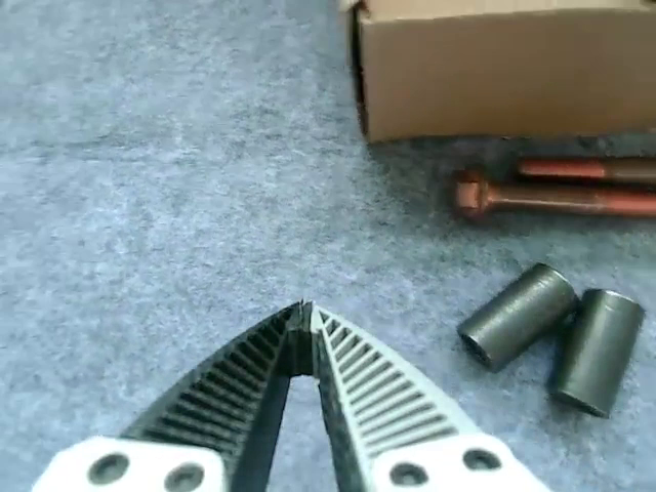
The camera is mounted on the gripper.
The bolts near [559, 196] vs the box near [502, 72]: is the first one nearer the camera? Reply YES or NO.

NO

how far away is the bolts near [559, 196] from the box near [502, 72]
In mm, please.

47

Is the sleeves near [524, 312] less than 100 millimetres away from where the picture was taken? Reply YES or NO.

NO

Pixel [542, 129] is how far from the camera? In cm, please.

16.0

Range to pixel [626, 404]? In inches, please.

5.5

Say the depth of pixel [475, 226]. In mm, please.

160

